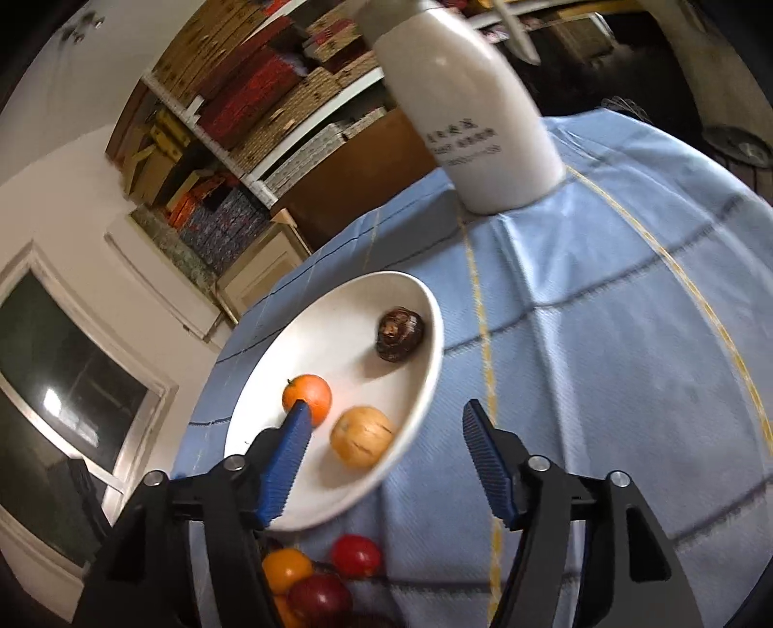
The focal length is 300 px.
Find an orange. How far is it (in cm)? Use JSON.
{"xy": [312, 389], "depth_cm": 23.4}
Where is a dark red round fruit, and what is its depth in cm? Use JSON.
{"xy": [355, 557], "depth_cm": 12.8}
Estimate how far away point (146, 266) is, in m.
1.112
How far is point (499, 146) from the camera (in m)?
0.233
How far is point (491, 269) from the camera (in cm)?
24.6
